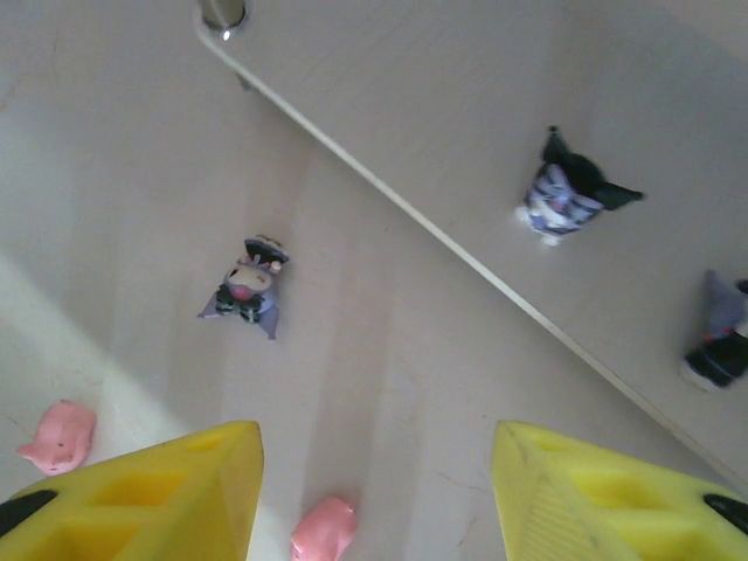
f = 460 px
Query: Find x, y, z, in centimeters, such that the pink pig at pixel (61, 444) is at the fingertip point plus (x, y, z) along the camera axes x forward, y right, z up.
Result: [19.2, -19.6, -7.0]
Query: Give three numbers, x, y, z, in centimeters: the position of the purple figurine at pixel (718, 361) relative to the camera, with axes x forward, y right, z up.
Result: [22.5, 17.2, -4.0]
